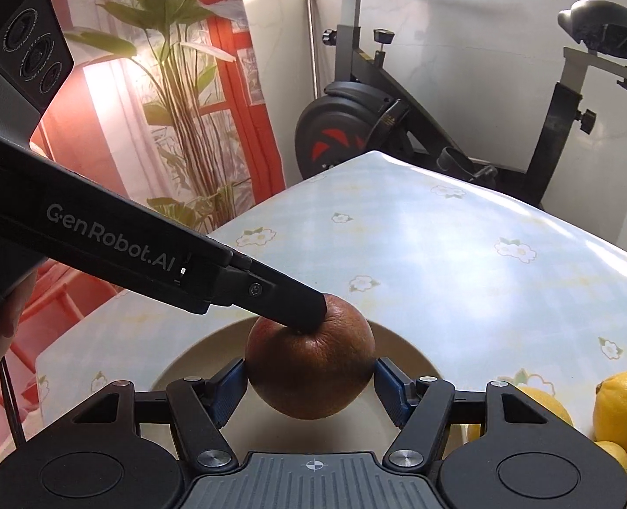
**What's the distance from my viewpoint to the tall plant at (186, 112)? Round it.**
approximately 61 centimetres

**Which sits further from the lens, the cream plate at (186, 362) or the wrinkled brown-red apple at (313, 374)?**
the cream plate

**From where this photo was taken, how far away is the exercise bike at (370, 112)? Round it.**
approximately 84 centimetres

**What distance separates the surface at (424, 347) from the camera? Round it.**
approximately 22 centimetres

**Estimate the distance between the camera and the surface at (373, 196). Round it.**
approximately 41 centimetres

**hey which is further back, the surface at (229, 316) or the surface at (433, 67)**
the surface at (433, 67)

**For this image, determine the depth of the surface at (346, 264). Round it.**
approximately 31 centimetres

